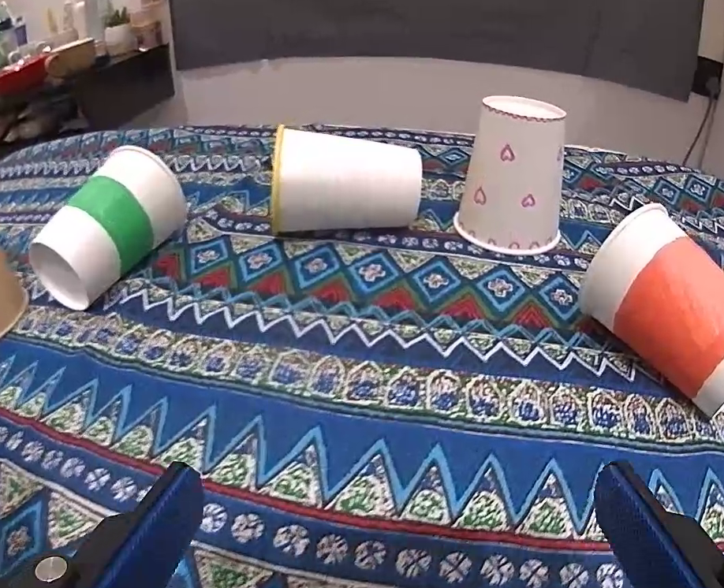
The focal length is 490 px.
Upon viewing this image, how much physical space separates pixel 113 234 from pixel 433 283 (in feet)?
0.62

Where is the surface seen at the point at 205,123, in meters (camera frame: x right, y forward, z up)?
(-0.381, 1.087, 0.417)

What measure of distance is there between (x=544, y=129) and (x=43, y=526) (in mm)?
326

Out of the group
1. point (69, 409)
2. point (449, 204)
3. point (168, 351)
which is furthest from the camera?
point (449, 204)

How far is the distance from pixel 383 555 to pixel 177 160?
1.395ft

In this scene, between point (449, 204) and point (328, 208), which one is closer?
point (328, 208)

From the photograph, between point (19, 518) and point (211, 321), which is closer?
point (19, 518)

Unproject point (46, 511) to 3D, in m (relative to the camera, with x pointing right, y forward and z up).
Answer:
(-0.134, 0.156, -0.086)

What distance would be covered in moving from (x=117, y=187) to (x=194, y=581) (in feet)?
0.73

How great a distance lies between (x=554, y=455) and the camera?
0.589 ft

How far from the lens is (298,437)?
192mm

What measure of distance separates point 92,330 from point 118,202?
77 millimetres

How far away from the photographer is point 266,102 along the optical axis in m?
1.03

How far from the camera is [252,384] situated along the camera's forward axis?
217mm

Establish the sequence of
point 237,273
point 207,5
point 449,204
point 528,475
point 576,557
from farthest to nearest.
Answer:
point 207,5 → point 449,204 → point 237,273 → point 528,475 → point 576,557

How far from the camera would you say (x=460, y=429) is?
194 mm

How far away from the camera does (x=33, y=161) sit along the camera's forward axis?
50.9 cm

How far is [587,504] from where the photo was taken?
15.9 centimetres

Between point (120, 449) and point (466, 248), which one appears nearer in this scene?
point (120, 449)

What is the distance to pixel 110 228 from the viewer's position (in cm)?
25.5

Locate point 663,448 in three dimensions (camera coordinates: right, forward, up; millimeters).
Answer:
(133, 177, -67)

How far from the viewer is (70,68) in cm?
75.5

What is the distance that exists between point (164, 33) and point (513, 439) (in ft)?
3.81
